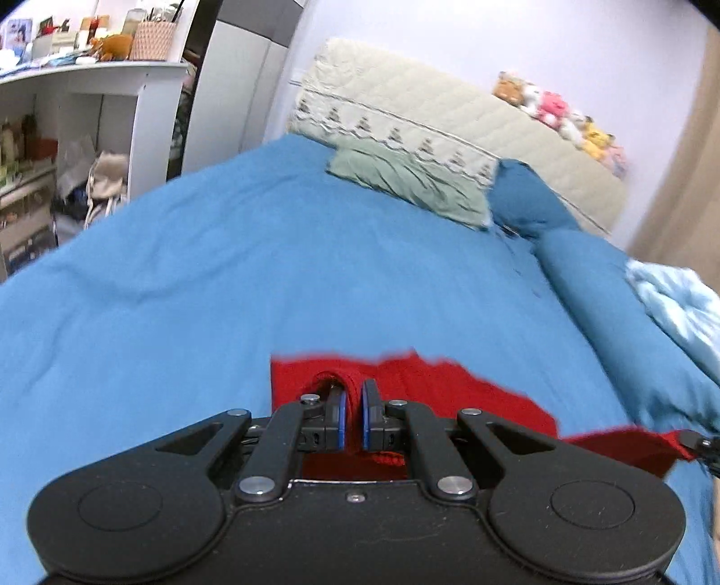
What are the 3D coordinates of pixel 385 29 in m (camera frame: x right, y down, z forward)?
(0.144, -1.387, 1.197)

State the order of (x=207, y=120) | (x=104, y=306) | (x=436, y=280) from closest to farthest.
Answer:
1. (x=104, y=306)
2. (x=436, y=280)
3. (x=207, y=120)

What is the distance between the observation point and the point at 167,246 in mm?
476

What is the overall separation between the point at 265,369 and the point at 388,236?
55.6cm

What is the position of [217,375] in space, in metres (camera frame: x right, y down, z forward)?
(-0.155, 0.070, 0.345)

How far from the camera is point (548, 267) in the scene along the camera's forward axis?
1.058 m

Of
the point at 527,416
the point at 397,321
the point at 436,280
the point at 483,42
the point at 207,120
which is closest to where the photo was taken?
the point at 527,416

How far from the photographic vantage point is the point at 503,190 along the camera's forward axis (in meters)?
1.361

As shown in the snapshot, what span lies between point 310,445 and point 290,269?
48.2cm

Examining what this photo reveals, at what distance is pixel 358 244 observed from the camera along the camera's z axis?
73.5 cm

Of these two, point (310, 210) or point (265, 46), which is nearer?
point (310, 210)

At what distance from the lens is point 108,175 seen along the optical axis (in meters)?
0.691

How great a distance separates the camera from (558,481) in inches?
2.17

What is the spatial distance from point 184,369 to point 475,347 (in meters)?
0.471

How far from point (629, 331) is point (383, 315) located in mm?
630

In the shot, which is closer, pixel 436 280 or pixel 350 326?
pixel 350 326

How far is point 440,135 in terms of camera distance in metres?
1.364

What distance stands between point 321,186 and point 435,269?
438 millimetres

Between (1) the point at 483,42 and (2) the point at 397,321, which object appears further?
(1) the point at 483,42

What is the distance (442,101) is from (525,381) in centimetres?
134.8

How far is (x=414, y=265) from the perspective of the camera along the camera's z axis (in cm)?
75.1

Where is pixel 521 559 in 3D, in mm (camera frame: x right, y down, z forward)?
(27, 40, 38)

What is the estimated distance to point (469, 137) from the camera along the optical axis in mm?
1357
